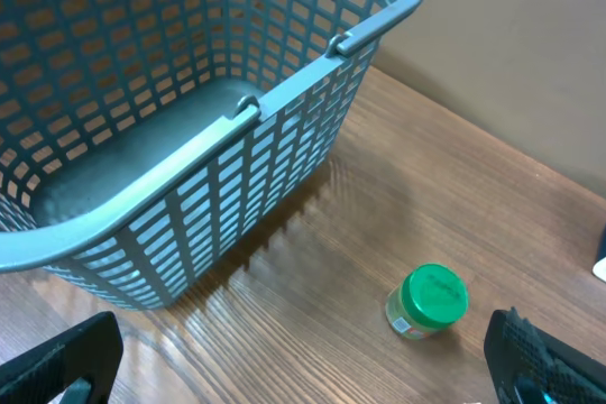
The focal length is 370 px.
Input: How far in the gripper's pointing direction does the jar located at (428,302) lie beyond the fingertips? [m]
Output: The jar located at (428,302) lies ahead of the gripper tips, along the gripper axis, by 0.225 m.
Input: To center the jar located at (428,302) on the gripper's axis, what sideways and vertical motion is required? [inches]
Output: In gripper coordinates, pointing the fingers straight at the jar located at (428,302) calls for a shift of 5.1 in to the right and 7.4 in down.
